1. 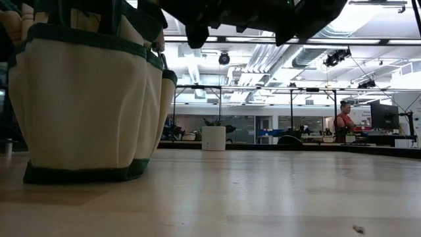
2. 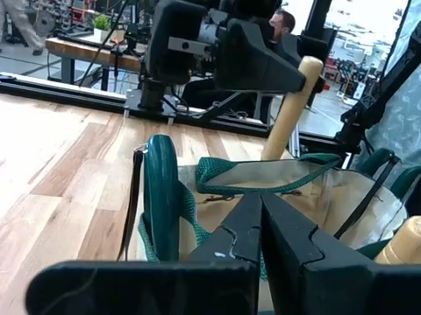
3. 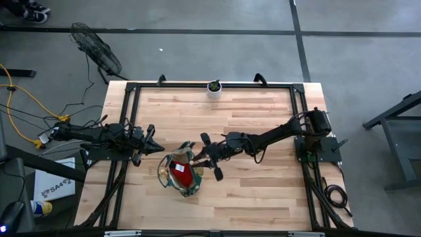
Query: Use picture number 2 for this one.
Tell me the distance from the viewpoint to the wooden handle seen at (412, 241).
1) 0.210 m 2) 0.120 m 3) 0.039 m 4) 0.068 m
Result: 2
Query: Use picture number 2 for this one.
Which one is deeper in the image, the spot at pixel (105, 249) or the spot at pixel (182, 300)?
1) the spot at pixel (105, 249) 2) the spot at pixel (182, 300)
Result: 1
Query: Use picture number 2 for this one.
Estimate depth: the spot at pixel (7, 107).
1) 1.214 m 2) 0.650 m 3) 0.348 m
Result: 2
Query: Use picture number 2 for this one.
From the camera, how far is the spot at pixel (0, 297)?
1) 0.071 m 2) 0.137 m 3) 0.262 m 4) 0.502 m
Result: 3
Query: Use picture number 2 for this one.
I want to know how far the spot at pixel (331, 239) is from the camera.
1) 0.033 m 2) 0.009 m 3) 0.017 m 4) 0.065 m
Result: 4
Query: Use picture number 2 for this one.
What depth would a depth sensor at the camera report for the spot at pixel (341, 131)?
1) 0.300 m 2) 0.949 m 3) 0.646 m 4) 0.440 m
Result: 2
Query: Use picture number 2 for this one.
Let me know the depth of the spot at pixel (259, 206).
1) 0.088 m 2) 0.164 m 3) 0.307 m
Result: 1
